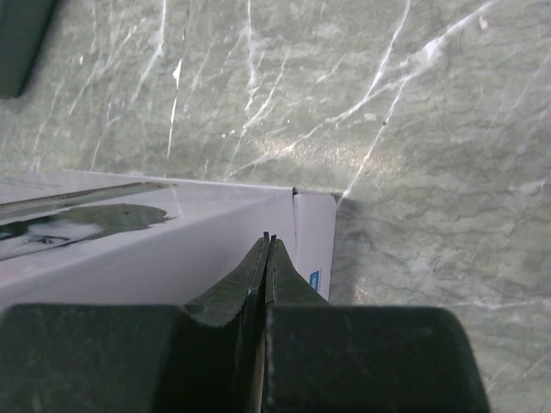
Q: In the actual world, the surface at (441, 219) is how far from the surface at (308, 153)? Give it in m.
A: 0.106
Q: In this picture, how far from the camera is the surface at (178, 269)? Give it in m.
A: 0.138
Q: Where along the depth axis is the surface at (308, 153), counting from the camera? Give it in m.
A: 0.262
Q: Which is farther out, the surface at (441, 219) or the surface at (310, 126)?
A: surface at (310, 126)
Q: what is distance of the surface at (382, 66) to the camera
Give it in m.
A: 0.233
